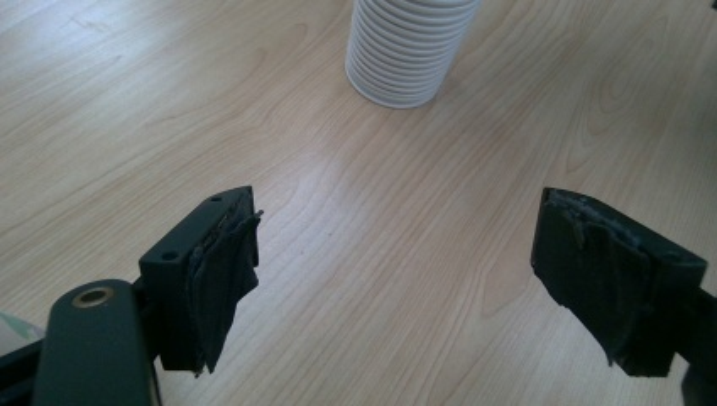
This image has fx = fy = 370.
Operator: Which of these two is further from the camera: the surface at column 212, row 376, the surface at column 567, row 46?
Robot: surface at column 567, row 46
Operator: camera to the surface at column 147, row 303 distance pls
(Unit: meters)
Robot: 0.065
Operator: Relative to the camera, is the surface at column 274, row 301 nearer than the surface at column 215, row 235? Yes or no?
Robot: no
